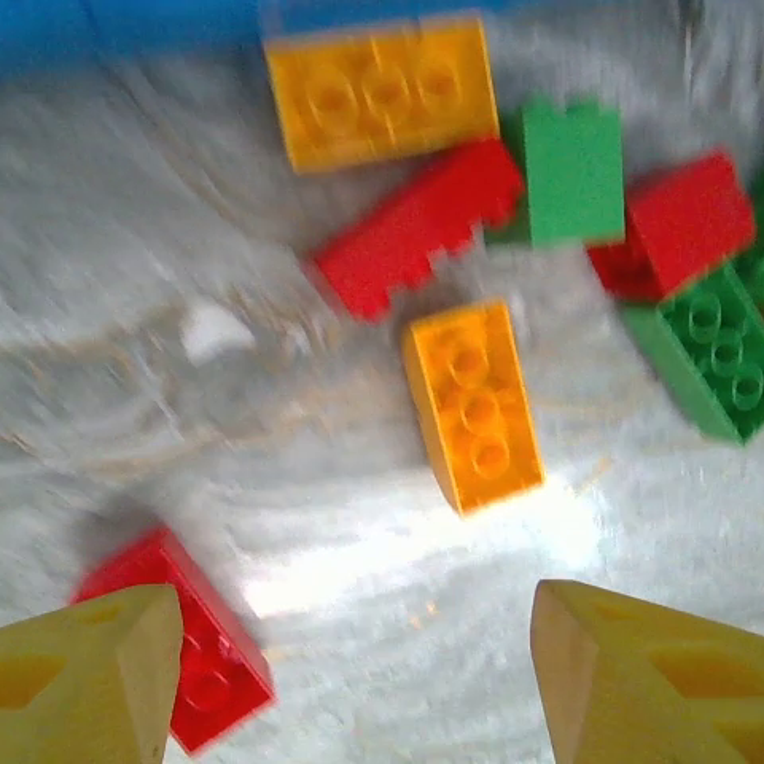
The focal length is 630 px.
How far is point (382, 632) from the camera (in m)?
0.227
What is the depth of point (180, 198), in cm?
18.9
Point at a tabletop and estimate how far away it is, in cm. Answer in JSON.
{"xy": [21, 366], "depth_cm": 18.6}
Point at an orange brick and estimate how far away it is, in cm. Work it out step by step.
Location: (473, 406)
Endpoints: (451, 310), (491, 503)
Size in the image = sqrt((491 - 451)^2 + (503 - 310)^2) = 197 px
Real size ≈ 6.5 cm
Distance = focal length * real size / size in the image = 630 * 6.5 / 197 = 20.8 cm
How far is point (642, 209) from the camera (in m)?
0.190
